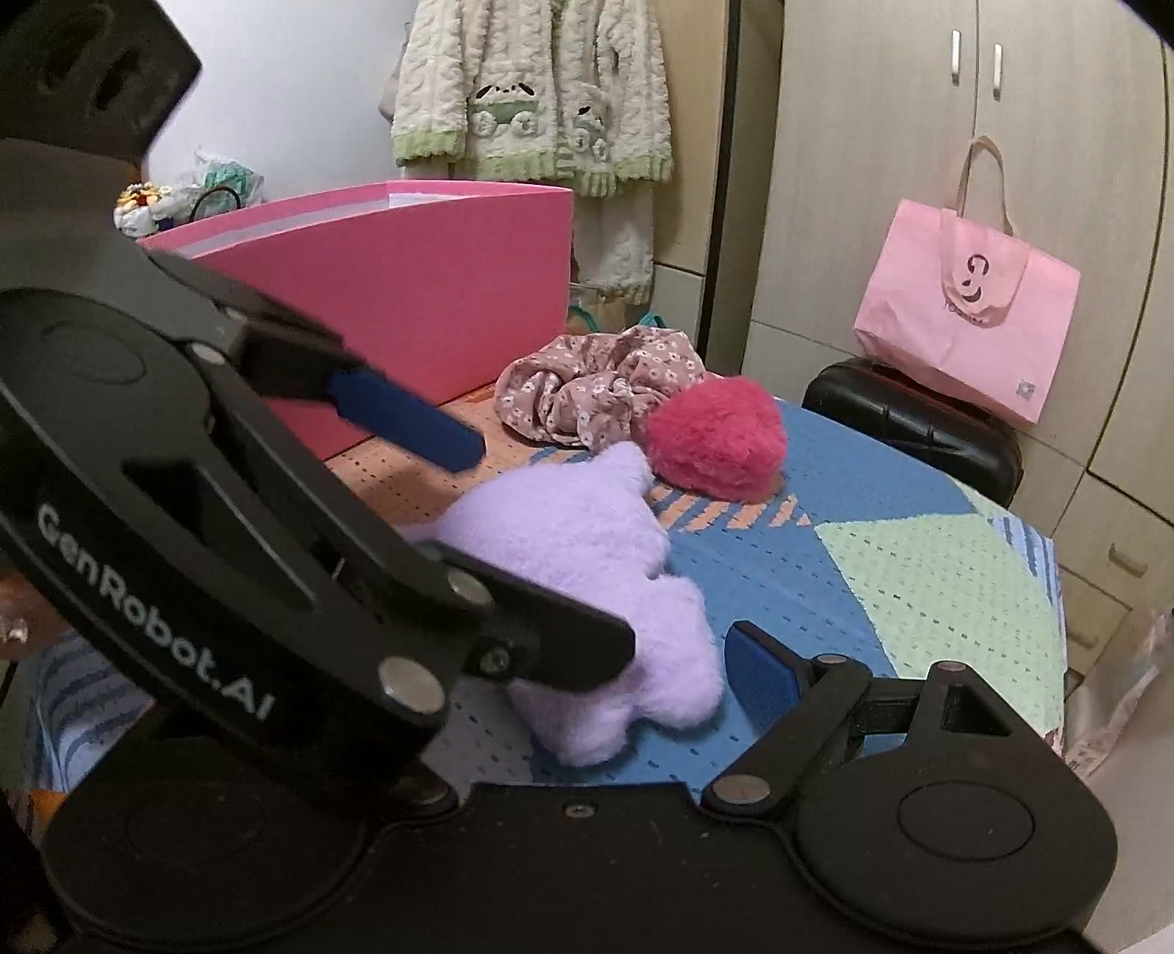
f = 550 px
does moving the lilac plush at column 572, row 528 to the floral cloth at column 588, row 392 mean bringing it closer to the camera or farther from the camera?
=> farther
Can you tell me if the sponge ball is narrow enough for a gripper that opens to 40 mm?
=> no
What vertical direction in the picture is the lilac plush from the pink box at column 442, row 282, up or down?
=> down
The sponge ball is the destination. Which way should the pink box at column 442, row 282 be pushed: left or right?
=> right
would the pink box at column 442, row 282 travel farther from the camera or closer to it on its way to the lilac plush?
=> closer
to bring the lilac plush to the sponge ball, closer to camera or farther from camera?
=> farther
